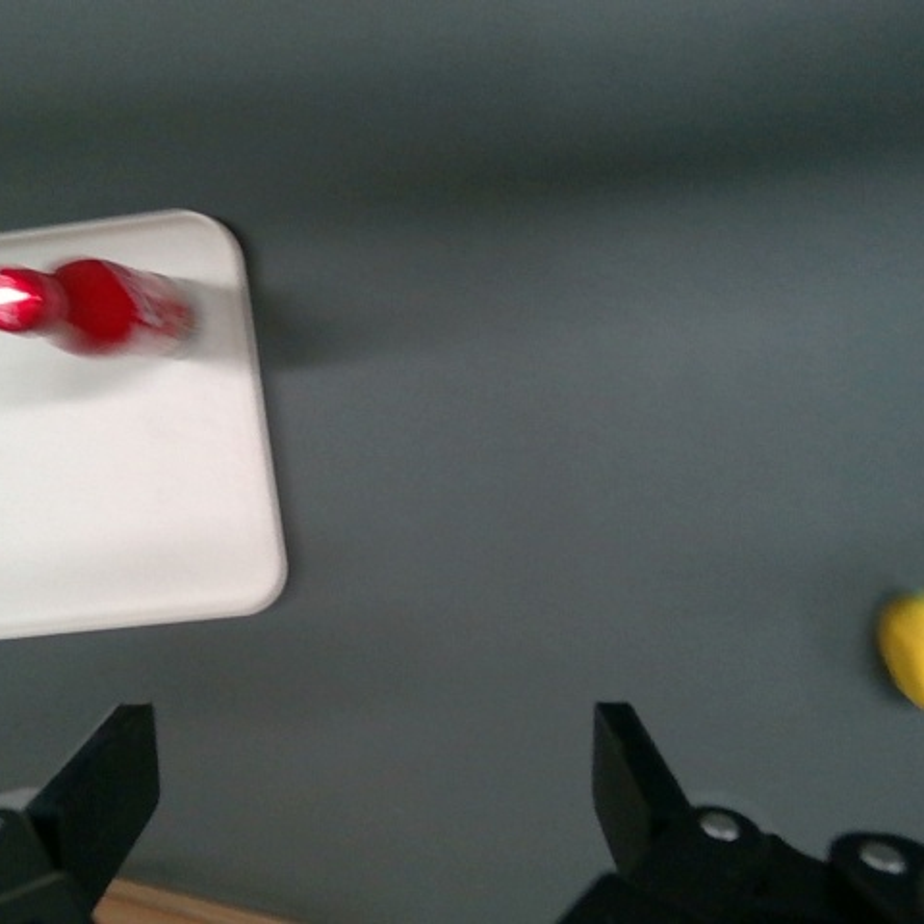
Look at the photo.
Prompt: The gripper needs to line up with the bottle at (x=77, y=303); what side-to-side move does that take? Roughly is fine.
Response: 15 centimeters left

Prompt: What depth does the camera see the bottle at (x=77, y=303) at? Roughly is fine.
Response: 34 centimeters

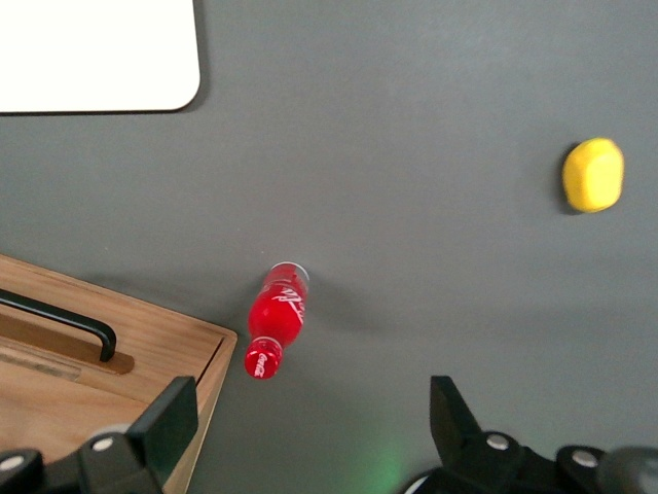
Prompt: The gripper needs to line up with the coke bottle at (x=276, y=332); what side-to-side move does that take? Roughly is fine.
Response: 4 centimeters left

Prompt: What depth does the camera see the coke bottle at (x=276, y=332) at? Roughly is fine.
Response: 36 centimeters

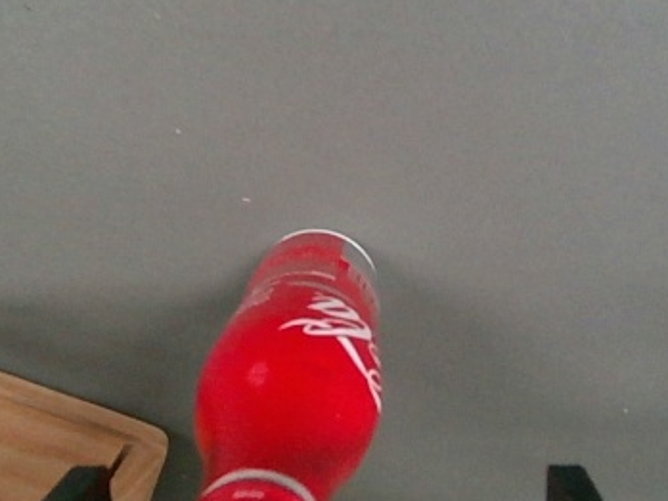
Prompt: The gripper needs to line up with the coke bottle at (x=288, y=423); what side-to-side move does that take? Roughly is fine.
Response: 1 centimeter left

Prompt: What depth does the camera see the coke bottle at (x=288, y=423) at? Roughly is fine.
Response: 19 centimeters

